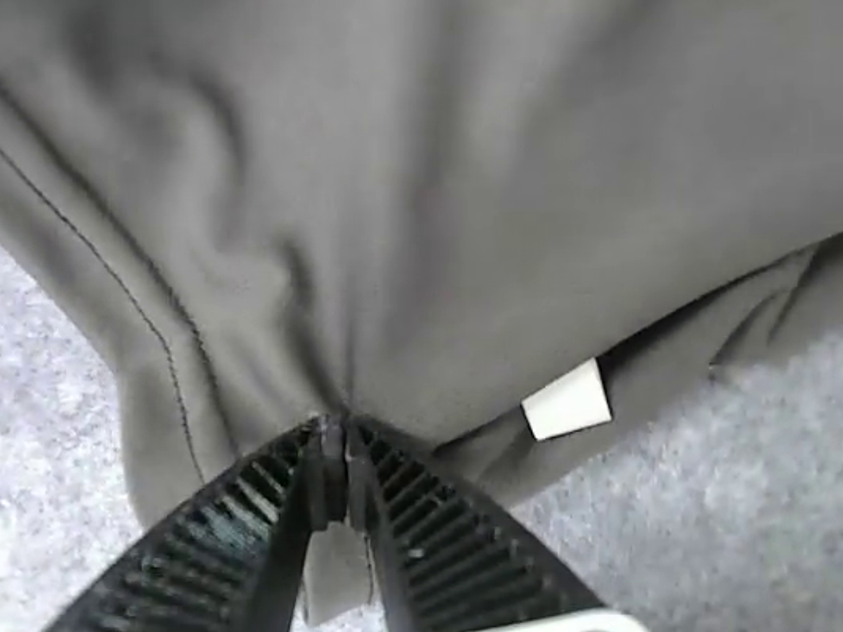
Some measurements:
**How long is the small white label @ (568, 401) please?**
1.5 centimetres

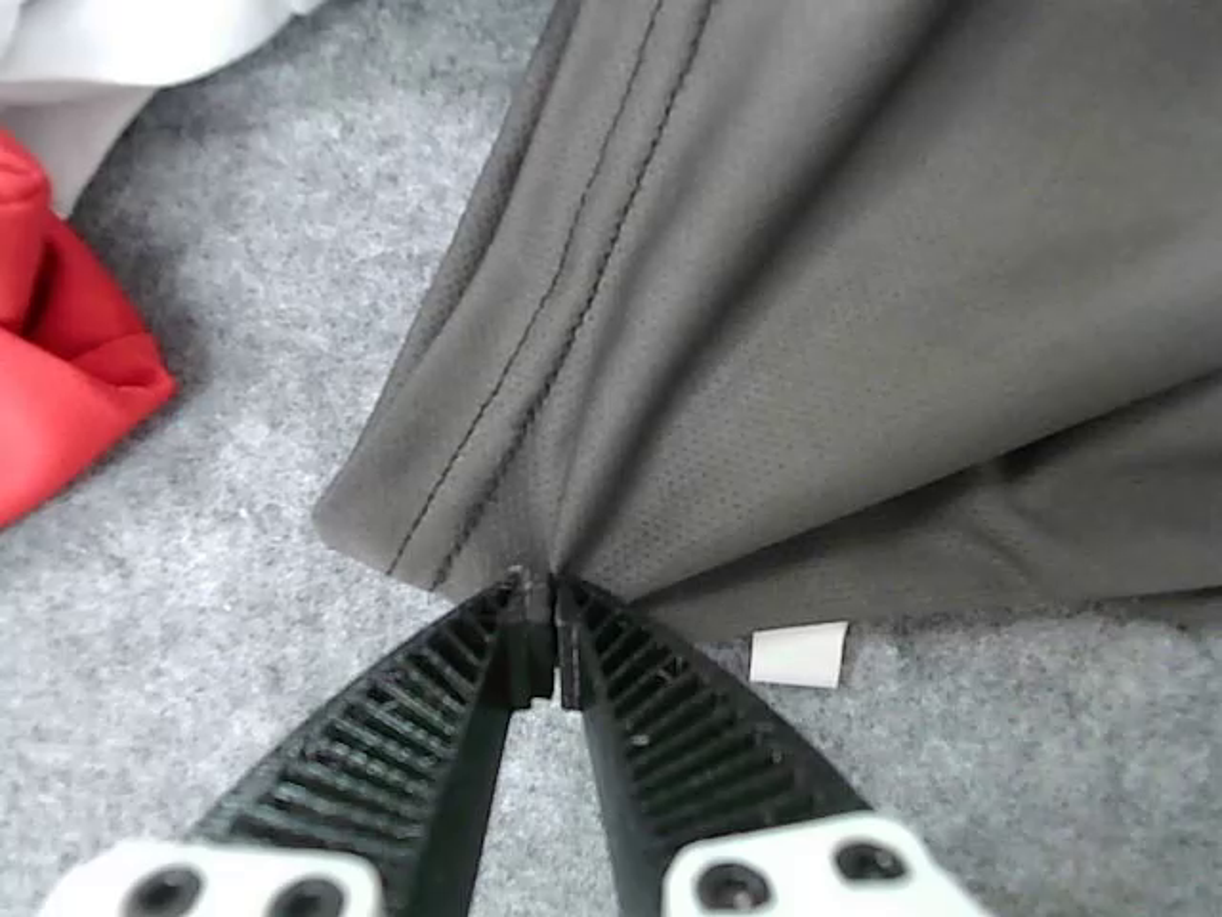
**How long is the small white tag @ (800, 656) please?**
1.5 centimetres

